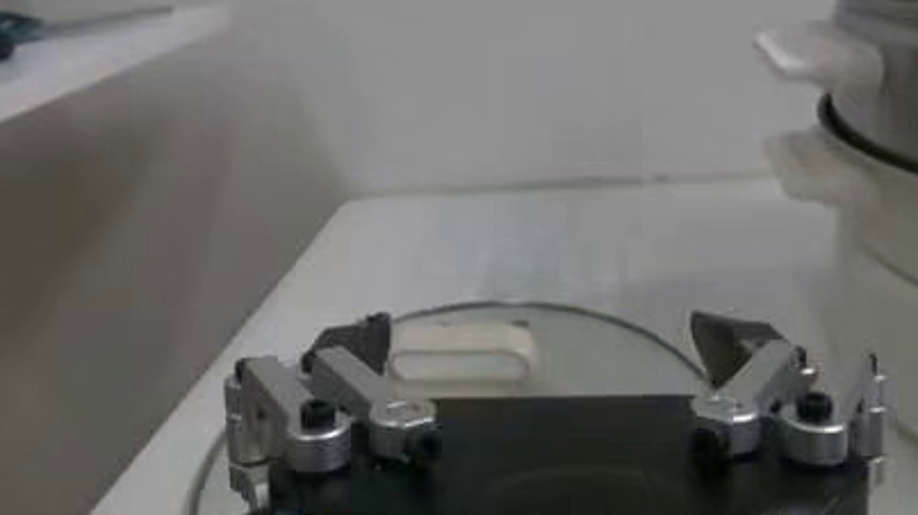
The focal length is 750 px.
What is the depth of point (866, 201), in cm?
35.5
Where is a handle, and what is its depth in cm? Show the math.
Pixel: (812, 55)
Edges: (761, 58), (882, 58)
Span in pixels = 882 - 761 = 121 px
Actual span ≈ 5.4 cm
Depth = focal length * actual span / span in pixels = 750 * 5.4 / 121 = 33.5 cm
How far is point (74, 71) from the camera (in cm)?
43.0
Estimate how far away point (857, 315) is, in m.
0.391
